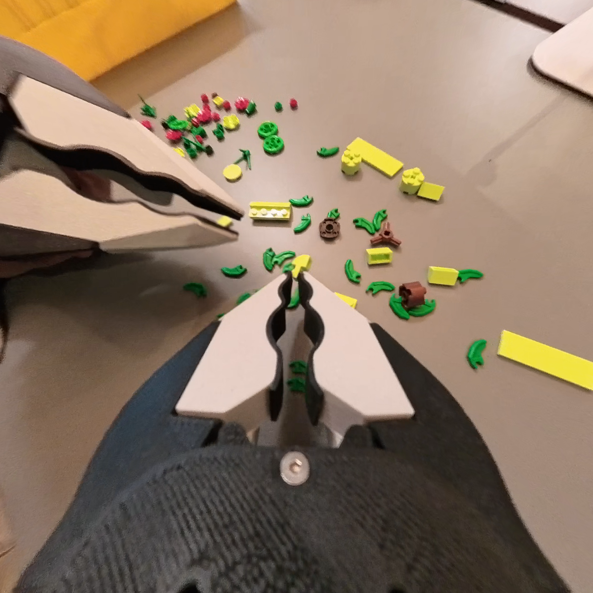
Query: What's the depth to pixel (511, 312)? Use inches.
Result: It's about 6.2 inches away.
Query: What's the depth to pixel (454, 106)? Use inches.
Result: It's about 8.8 inches away.
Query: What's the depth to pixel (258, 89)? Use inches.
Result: It's about 10.2 inches away.
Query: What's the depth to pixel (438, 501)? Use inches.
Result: It's about 1.8 inches away.
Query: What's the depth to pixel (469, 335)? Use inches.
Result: It's about 6.2 inches away.
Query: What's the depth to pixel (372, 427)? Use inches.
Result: It's about 2.4 inches away.
